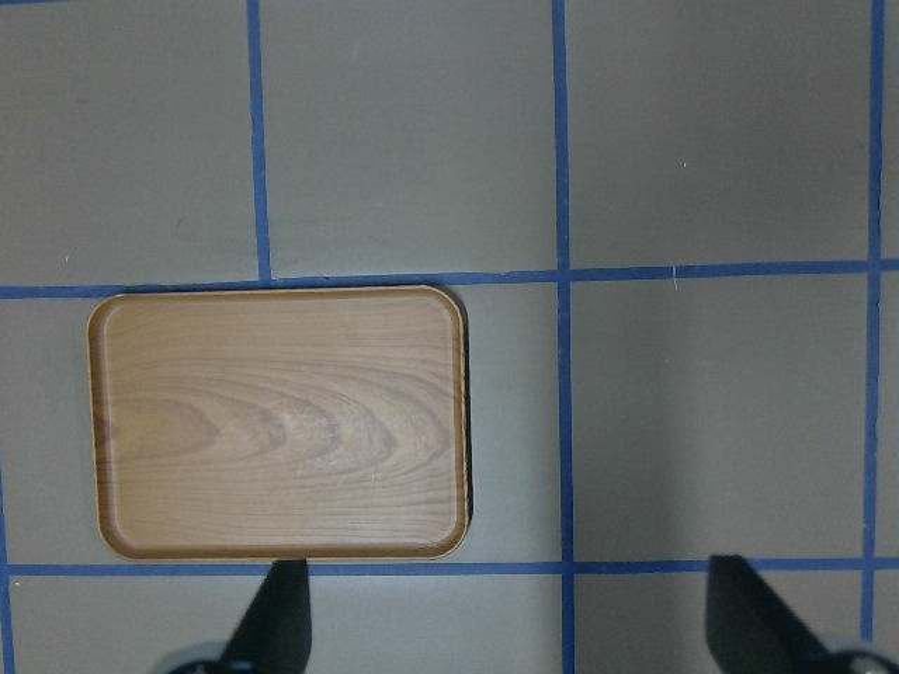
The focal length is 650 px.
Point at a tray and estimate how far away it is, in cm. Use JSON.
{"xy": [273, 424], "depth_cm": 53.8}
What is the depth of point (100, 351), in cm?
54.0
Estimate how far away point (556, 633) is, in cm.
54.0
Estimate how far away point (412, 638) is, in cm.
54.6
